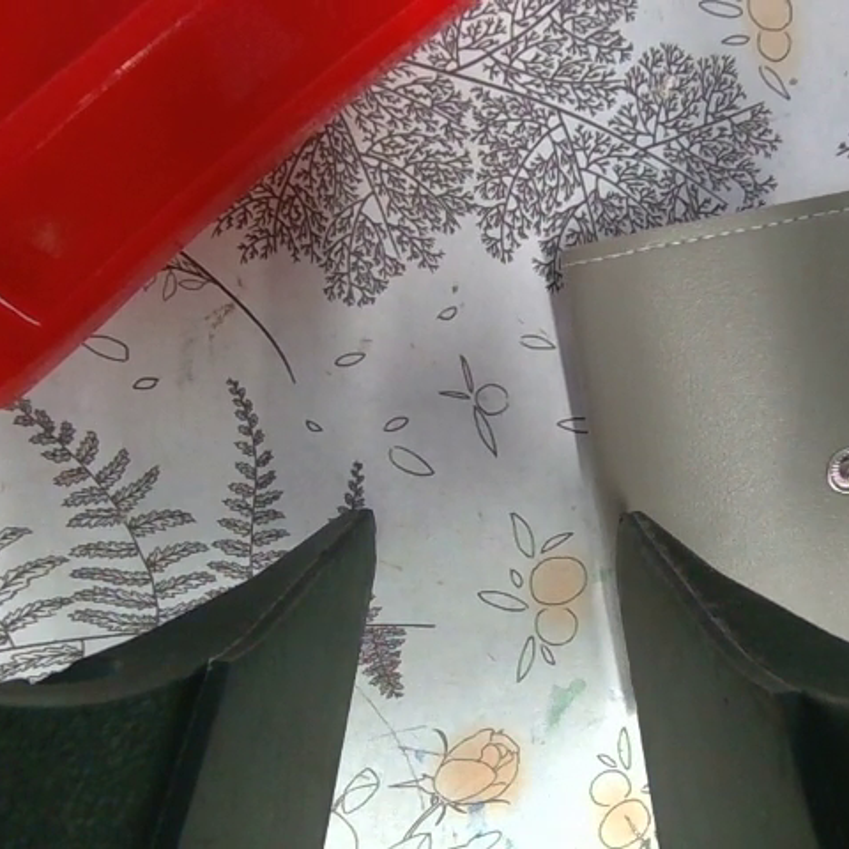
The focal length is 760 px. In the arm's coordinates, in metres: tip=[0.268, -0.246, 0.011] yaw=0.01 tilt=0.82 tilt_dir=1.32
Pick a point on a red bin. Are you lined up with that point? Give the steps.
Red bin: at (6, 142)
Spot straight below the gripper: (485, 519)
Error right in the picture ≈ -0.071 m
Error up in the picture ≈ 0.059 m
Picture right, in the arm's axes = (cos(yaw), sin(yaw)) = (cos(0.01), sin(0.01)) = (1.000, 0.010)
Picture up, in the arm's axes = (-sin(yaw), cos(yaw)) = (-0.010, 1.000)
Move = error right · picture right + error up · picture up = -0.071 · (1.000, 0.010) + 0.059 · (-0.010, 1.000) = (-0.072, 0.058) m
Target = tip + move = (0.268, -0.246) + (-0.072, 0.058) = (0.196, -0.188) m
Distance to move = √((-0.072)² + 0.058²) = 0.092 m
Lined up (within 0.02 m)? 0.092 ≥ 0.02, so no
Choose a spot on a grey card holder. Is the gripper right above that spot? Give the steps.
Grey card holder: at (766, 358)
Spot straight below the gripper: (485, 519)
Error right in the picture ≈ 0.052 m
Error up in the picture ≈ 0.033 m
Picture right, in the arm's axes = (cos(yaw), sin(yaw)) = (cos(0.01), sin(0.01)) = (1.000, 0.010)
Picture up, in the arm's axes = (-sin(yaw), cos(yaw)) = (-0.010, 1.000)
Move = error right · picture right + error up · picture up = 0.052 · (1.000, 0.010) + 0.033 · (-0.010, 1.000) = (0.052, 0.034) m
Target = tip + move = (0.268, -0.246) + (0.052, 0.034) = (0.320, -0.212) m
Distance to move = √(0.052² + 0.034²) = 0.062 m
Lined up (within 0.02 m)? 0.062 ≥ 0.02, so no
